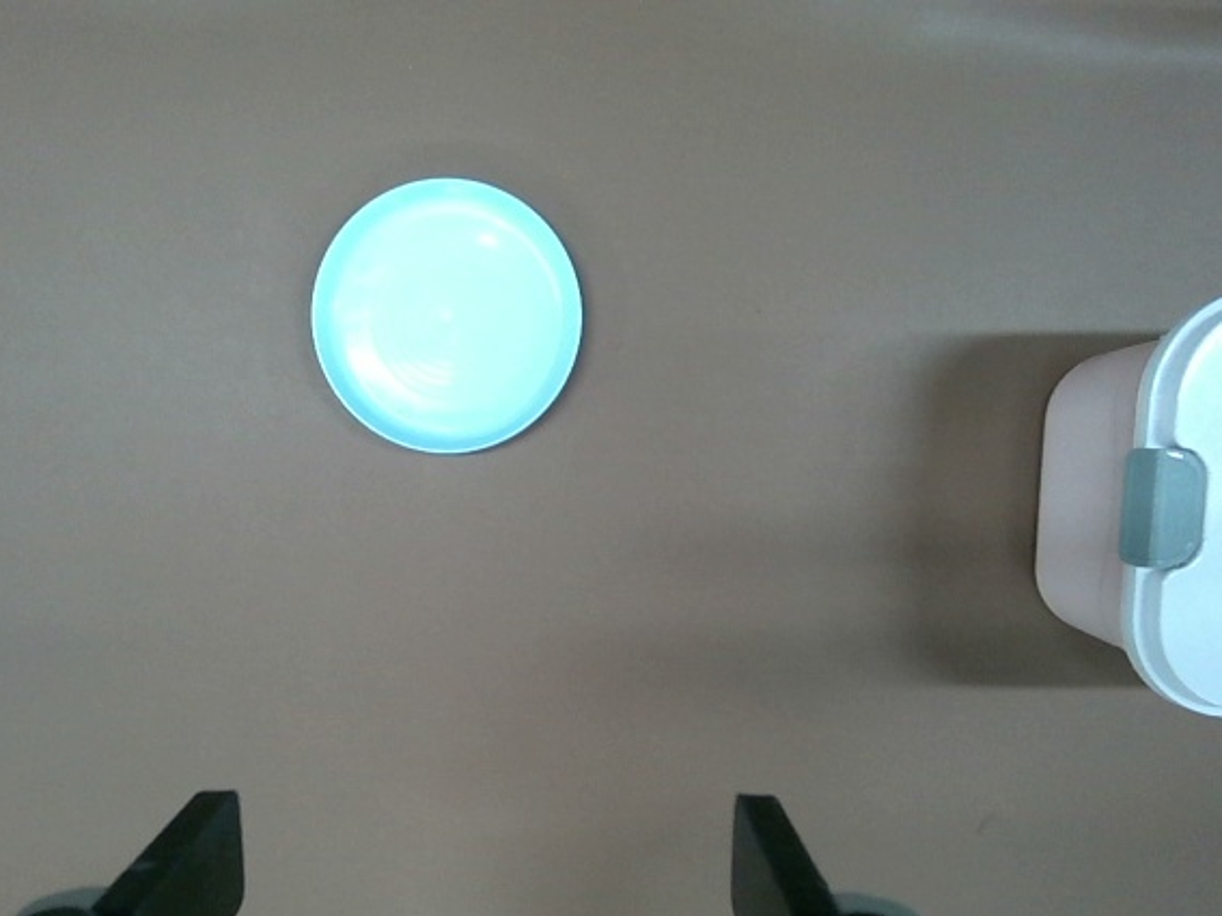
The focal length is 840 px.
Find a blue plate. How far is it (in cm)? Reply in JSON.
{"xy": [449, 292], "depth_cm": 58.2}
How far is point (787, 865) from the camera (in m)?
0.125
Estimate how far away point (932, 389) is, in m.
0.593
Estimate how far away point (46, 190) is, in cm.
57.9
